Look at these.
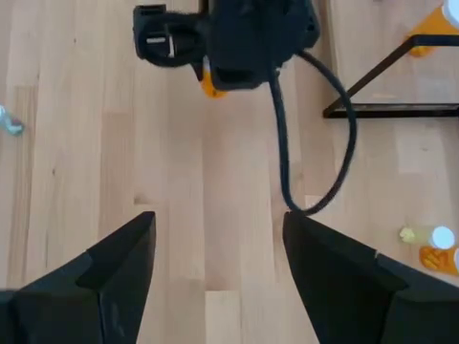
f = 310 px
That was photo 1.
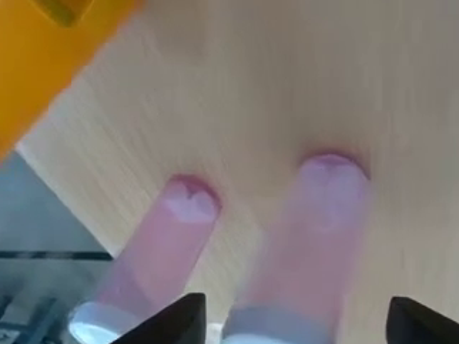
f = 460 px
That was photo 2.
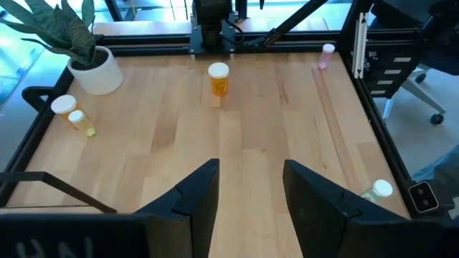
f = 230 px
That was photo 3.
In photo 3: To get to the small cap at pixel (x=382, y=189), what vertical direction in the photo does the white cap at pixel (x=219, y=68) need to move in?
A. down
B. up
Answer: A.
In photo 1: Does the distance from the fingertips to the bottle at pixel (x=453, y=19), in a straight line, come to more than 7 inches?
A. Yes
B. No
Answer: A.
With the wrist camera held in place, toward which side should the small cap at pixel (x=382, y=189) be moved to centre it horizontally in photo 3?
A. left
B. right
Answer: A.
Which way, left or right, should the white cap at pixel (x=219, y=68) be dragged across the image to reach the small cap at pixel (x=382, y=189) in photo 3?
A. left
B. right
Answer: B.
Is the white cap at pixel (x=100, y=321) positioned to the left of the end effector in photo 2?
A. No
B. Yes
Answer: B.
